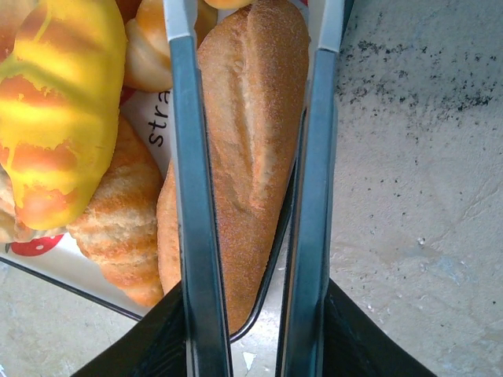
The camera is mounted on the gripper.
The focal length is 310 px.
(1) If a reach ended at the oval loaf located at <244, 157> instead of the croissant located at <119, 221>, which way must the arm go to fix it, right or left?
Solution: left
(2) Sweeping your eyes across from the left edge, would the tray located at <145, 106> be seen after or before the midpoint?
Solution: before
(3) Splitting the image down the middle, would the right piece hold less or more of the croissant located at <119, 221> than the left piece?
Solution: less
